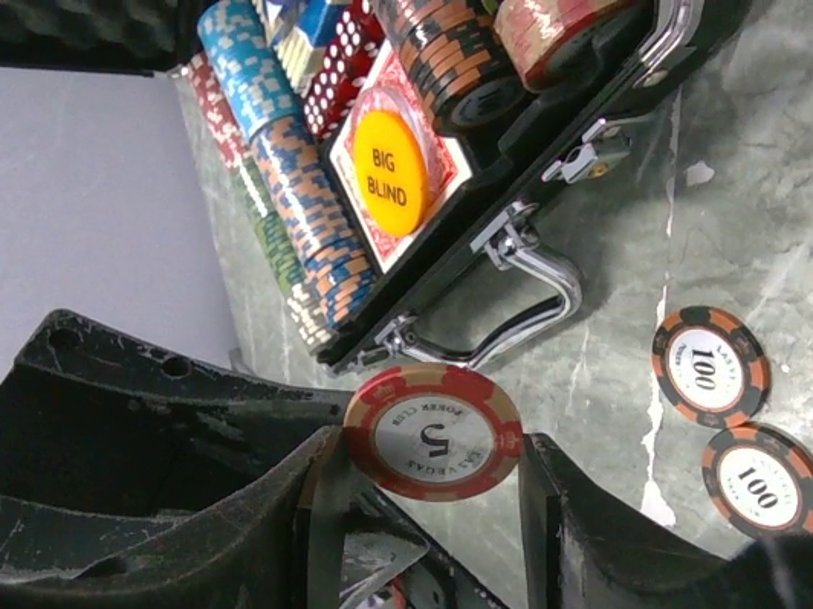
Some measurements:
[INFO] the yellow disc sideways distance from gripper: 0.024 meters left
[INFO] gripper advance to level with the yellow disc: 0.140 meters
